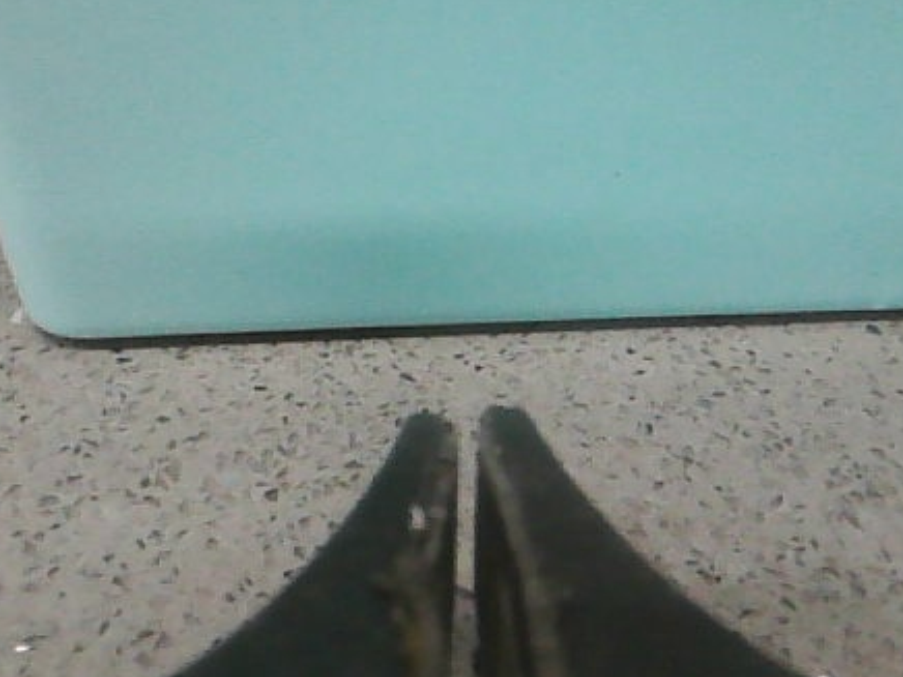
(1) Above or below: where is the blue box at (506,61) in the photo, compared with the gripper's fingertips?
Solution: Above
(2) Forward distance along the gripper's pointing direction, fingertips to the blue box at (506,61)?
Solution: 6.5 centimeters
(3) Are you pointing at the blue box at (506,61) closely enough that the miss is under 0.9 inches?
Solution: No
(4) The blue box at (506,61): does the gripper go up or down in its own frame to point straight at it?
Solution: Up
